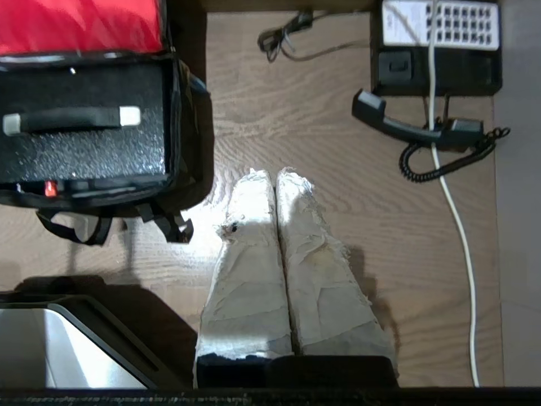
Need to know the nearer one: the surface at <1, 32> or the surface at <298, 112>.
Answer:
The surface at <1, 32>
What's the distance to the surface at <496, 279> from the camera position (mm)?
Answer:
About 663 mm
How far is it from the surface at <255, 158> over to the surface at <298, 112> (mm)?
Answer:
About 114 mm
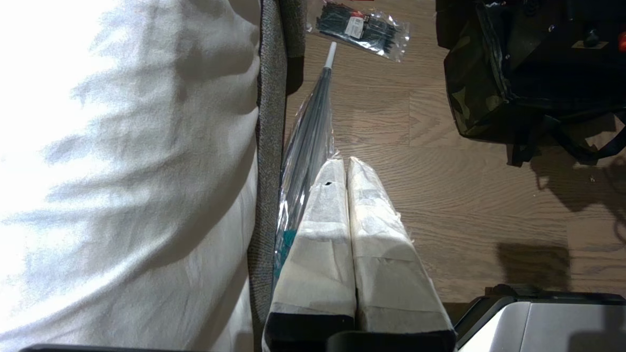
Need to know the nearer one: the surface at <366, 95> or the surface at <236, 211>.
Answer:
The surface at <236, 211>
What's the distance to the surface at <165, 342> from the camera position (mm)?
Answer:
About 182 mm
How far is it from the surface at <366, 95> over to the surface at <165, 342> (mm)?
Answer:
About 666 mm
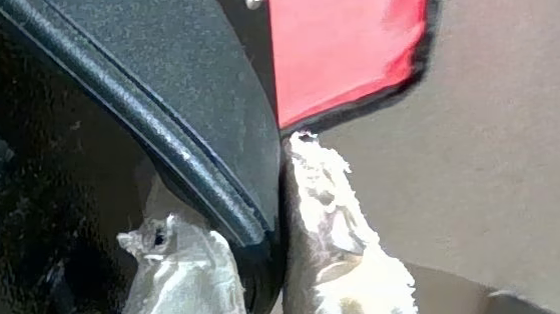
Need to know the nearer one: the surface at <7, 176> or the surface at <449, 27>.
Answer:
The surface at <7, 176>
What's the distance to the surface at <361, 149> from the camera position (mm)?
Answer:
About 444 mm
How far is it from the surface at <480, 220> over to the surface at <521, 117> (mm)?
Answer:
About 83 mm
